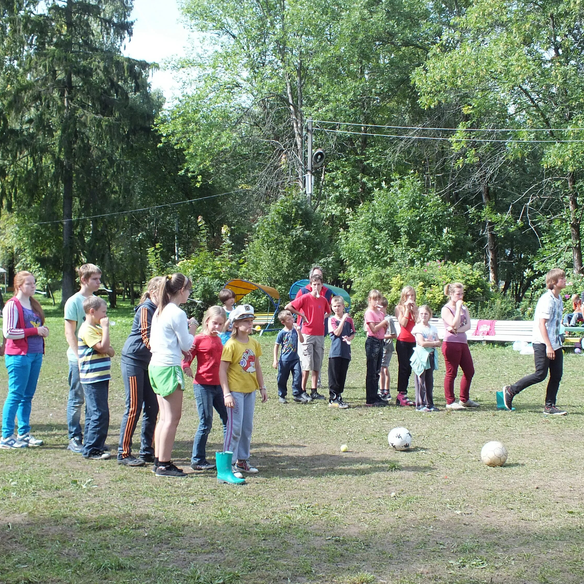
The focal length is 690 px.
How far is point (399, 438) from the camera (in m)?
7.047
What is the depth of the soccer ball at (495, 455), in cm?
640.2
